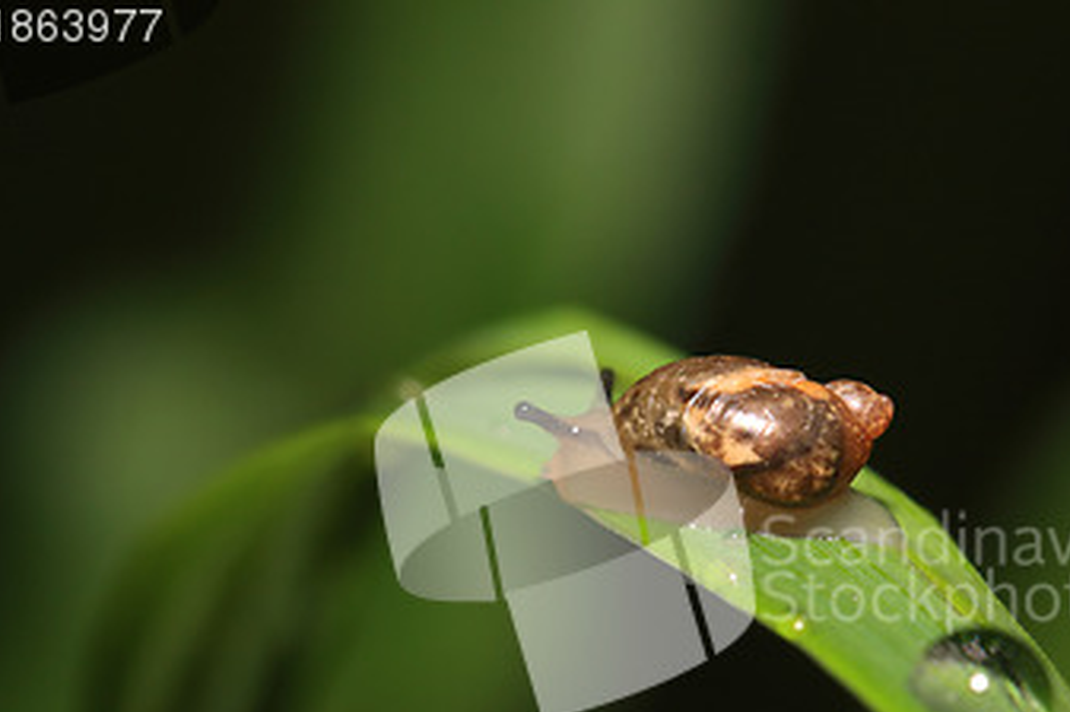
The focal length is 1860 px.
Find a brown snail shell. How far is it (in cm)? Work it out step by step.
Location: (757, 424)
Endpoints: (617, 402), (871, 446)
Size in the image = sqrt((871 - 617)^2 + (446 - 402)^2) = 258 px
Real size: about 1.1 cm
Depth = focal length * real size / size in the image = 1860 * 1.1 / 258 = 7.9 cm
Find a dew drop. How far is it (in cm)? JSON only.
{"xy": [985, 684], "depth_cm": 5.8}
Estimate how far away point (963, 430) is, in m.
0.094
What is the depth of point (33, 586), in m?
0.084
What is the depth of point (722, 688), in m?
0.089
